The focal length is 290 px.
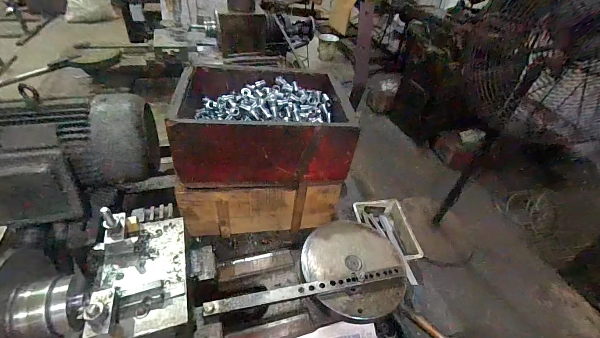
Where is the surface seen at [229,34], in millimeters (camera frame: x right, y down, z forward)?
(-282, -535, 1172)

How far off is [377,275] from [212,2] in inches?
106.66

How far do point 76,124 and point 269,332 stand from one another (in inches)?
20.26

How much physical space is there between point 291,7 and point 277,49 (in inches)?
6.61

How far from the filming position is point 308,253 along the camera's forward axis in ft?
1.76

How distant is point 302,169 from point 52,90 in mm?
1239

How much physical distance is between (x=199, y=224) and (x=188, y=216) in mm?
36

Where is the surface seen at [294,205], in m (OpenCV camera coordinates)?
(-0.013, 0.083, 0.670)

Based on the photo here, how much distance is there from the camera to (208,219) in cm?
65.9

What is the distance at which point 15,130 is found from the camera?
537 mm

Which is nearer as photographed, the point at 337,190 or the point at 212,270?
the point at 212,270

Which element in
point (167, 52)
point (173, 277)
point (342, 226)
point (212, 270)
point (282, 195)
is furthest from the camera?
point (167, 52)

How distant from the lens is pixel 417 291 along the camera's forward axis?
0.65 m

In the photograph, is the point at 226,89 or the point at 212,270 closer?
the point at 212,270

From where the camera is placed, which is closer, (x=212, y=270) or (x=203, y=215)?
(x=212, y=270)

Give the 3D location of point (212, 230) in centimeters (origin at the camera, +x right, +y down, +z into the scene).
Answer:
(-20.3, 14.2, 68.3)

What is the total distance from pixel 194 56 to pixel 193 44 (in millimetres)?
149

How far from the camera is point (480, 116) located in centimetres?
97.7

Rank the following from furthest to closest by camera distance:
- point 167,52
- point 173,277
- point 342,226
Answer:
1. point 167,52
2. point 342,226
3. point 173,277

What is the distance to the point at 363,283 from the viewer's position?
0.49 metres

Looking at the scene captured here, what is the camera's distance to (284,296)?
0.47 meters

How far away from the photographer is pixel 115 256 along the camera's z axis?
44.1 centimetres

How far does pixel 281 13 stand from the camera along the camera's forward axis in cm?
118.2
